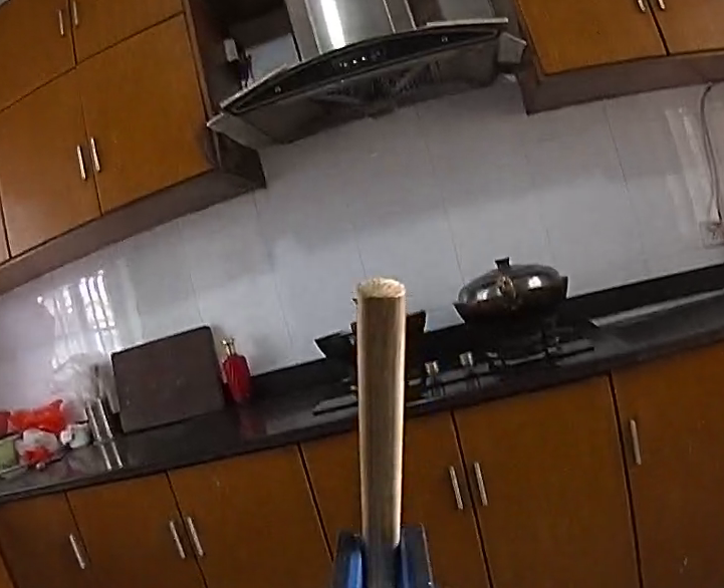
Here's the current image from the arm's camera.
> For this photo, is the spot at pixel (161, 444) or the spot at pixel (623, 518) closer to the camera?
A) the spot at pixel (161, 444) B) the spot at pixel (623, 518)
B
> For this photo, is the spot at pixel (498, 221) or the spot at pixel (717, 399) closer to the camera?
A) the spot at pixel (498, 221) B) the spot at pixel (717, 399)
B
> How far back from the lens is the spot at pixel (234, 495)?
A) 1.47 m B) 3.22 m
A
